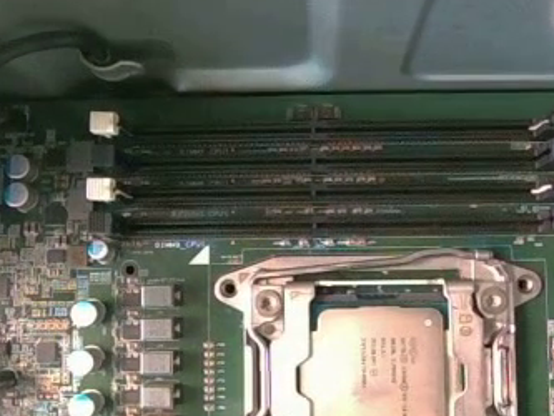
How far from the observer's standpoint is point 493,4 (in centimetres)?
15.9

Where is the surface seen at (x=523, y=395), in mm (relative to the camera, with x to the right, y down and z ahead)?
(77, 58, 200)

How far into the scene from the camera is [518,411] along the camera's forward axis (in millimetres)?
199

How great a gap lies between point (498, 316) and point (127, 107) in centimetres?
13.6

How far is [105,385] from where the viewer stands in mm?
209

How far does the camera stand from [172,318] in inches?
8.06

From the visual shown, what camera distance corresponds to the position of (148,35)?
18.9 centimetres

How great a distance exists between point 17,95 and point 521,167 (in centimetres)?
16.5

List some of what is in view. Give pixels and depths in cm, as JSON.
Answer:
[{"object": "cover", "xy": [275, 378], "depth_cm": 20.0}, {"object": "cpu", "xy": [371, 375], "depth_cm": 19.6}]

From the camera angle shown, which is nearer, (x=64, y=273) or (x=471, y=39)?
(x=471, y=39)

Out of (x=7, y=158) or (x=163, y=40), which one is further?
(x=7, y=158)

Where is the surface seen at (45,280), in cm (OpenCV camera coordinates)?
(-7.4, 2.3, 21.5)

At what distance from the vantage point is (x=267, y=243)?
21.1 centimetres

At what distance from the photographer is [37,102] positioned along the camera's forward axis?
22.4 cm

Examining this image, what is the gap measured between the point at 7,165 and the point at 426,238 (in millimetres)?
135

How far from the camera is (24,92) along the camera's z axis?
22.0 centimetres
